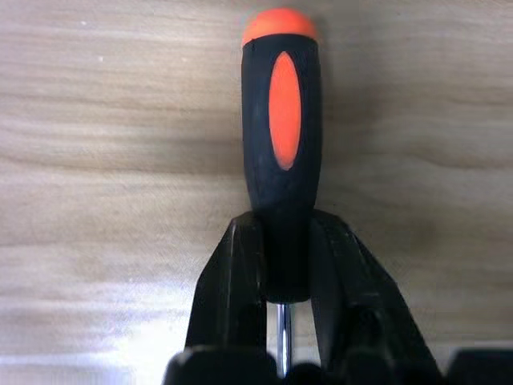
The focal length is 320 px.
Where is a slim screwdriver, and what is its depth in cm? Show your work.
Location: (280, 136)
Endpoints: (248, 192), (315, 191)
Span in pixels = √((315 − 248)² + (192 − 191)²) = 67 px
Actual span ≈ 2.0 cm
Distance = focal length × actual span ÷ span in pixels = 320 × 2.0 ÷ 67 = 9.6 cm
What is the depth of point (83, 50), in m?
0.11
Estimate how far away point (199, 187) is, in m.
0.11
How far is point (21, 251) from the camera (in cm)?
11.1
